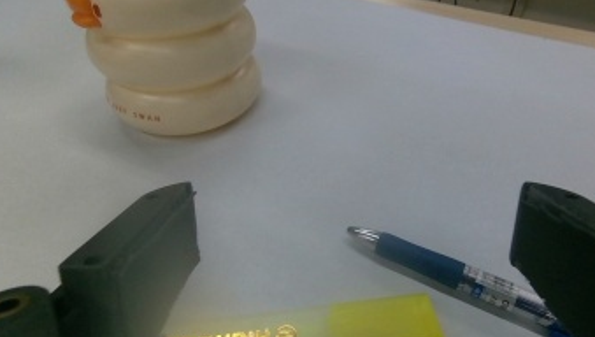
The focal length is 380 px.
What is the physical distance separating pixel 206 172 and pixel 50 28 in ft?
0.969

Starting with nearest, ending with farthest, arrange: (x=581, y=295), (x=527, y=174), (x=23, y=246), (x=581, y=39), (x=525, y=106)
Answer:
(x=581, y=295) < (x=23, y=246) < (x=527, y=174) < (x=525, y=106) < (x=581, y=39)

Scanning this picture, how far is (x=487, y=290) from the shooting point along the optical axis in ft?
0.492

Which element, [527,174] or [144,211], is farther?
[527,174]

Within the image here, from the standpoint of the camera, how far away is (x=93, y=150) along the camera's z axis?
0.245 metres

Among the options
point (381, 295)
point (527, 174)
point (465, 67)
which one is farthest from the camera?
point (465, 67)

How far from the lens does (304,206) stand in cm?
20.2

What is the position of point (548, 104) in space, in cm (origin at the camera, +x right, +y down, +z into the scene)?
(18.2, -4.6, 26.5)

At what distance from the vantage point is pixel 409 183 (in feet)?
0.691

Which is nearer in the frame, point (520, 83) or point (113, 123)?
point (113, 123)

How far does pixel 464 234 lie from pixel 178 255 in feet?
0.477

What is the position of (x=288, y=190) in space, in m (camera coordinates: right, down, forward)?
(-0.004, 0.012, 0.211)

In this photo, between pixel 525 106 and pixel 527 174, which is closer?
pixel 527 174

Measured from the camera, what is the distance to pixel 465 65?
310mm

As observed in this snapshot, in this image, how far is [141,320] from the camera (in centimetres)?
7.0

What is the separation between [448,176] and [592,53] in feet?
0.758

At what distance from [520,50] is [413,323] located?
29.9 cm

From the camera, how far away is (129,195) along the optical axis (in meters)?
0.214

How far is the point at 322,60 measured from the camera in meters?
0.325

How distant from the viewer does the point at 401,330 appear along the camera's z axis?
0.443ft

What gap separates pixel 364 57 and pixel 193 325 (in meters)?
0.259

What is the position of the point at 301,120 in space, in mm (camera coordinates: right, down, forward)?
(3, -33, 260)
